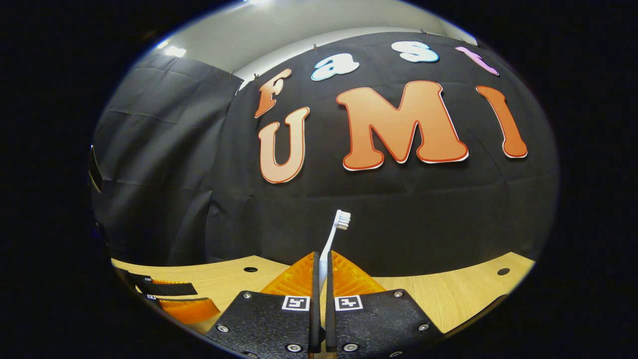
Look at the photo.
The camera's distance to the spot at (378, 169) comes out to 42 centimeters.
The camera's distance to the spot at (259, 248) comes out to 64 centimeters.
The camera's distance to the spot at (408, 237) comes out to 36 centimeters.
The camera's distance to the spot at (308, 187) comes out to 54 centimeters.
